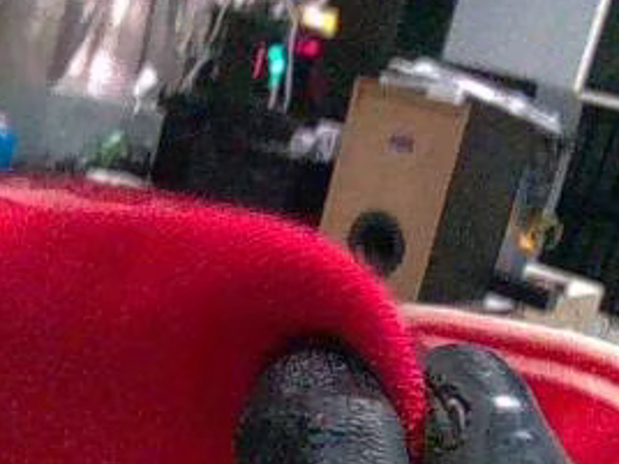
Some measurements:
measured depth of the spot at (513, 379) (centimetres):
8.4
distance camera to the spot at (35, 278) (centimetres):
9.9
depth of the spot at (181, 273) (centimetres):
9.2
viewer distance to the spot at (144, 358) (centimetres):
9.6
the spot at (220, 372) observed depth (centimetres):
9.2
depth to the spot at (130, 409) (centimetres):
9.9
